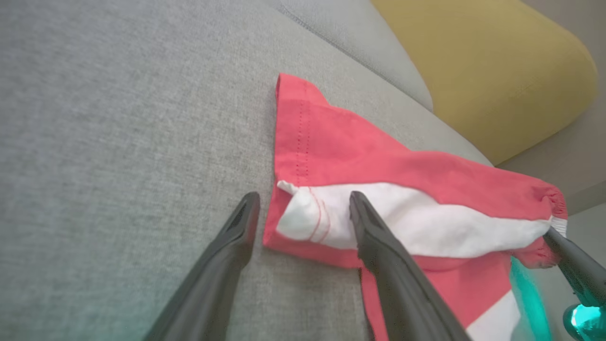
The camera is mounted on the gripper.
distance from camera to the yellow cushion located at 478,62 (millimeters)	645
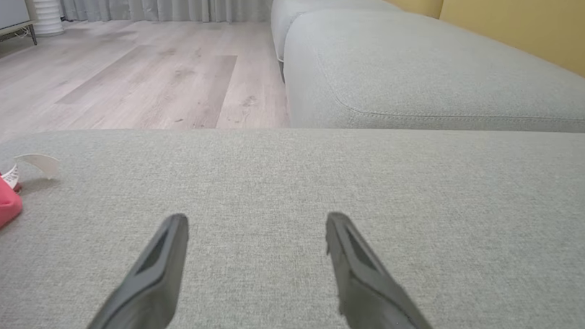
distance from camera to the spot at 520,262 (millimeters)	211
